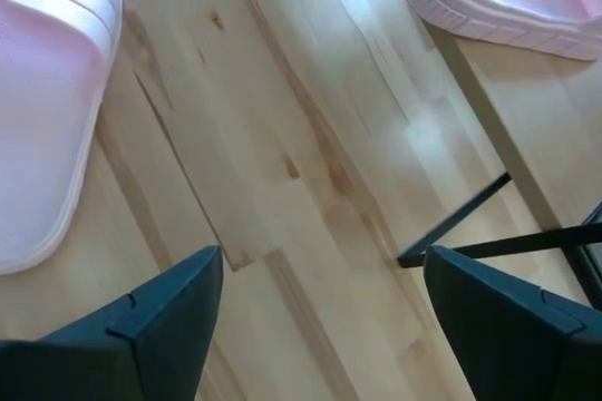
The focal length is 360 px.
**Question:** What left/right and up/down correction puts the pink slide seen at column 29, row 48 dead ahead of the jaws?
**Answer:** 17.6 centimeters to the left, then 6.6 centimeters up.

**Question:** How much reach is still needed along the approach axis to get level with the pink slide seen at column 29, row 48?
**Answer:** Around 14.3 centimeters.

